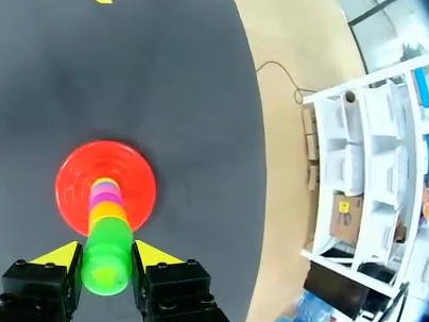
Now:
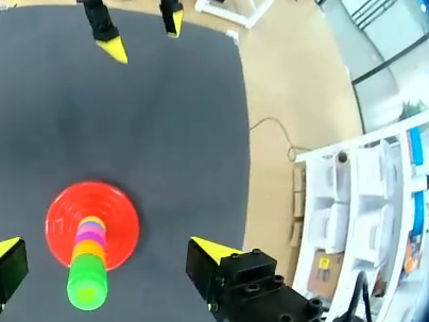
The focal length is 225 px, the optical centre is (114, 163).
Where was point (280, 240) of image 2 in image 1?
[298, 184]
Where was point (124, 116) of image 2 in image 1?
[121, 69]
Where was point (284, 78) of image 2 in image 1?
[279, 20]
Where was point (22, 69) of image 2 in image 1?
[7, 43]
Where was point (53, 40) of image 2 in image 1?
[34, 9]
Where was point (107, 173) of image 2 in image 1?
[113, 131]
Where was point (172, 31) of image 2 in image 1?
out of view
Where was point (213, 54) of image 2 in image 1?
out of view
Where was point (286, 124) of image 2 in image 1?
[288, 67]
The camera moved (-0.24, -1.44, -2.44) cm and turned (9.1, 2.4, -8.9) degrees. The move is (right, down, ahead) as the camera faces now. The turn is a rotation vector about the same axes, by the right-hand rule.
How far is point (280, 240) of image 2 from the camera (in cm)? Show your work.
Match in image 1: (298, 184)
Lens distortion: too large to triangulate
Depth ≈ 116.8 cm
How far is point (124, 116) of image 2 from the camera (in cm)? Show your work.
Match in image 1: (121, 69)
Lens distortion: too large to triangulate
Depth ≈ 44.2 cm
